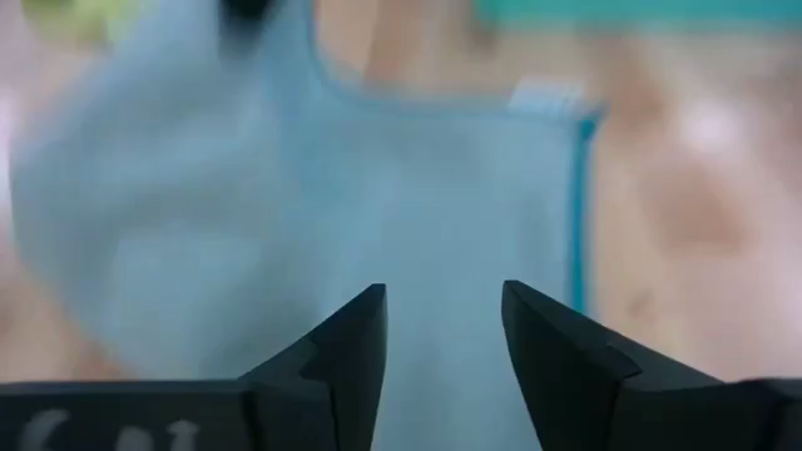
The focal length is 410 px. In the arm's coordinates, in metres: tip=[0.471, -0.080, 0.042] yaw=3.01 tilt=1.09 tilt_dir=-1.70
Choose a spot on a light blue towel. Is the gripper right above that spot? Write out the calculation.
Light blue towel: at (238, 188)
Where the gripper would land: (435, 360)
Error right in the picture: about -0.087 m
Error up in the picture: about 0.080 m
Picture right, in the arm's axes = (cos(yaw), sin(yaw)) = (cos(3.01), sin(3.01)) = (-0.991, 0.131)
Picture up, in the arm's axes = (-sin(yaw), cos(yaw)) = (-0.131, -0.991)
Move = error right * picture right + error up * picture up = -0.087 * (-0.991, 0.131) + 0.080 * (-0.131, -0.991) = (0.076, -0.091) m
Target = tip + move = (0.471, -0.080) + (0.076, -0.091) = (0.547, -0.171) m
Length of the move = sqrt(0.076^2 + (-0.091)^2) = 0.119 m
Lined up (within 0.02 m)? 0.119 >= 0.02, so no
